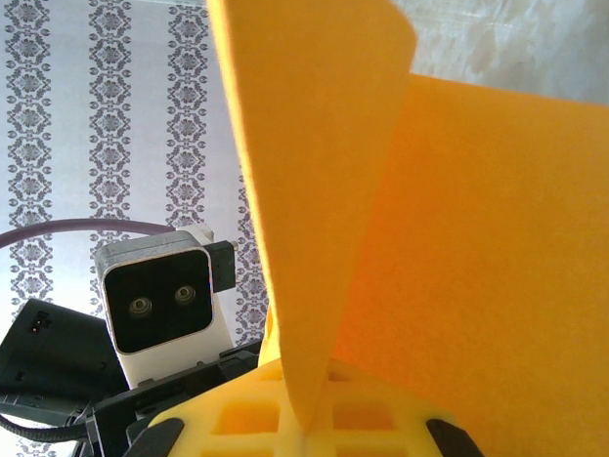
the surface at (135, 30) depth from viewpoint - 0.685 m.
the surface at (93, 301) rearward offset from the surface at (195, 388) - 0.513 m.
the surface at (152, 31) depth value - 0.690 m.
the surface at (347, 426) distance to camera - 0.071 m.
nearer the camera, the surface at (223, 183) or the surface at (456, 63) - The surface at (456, 63).
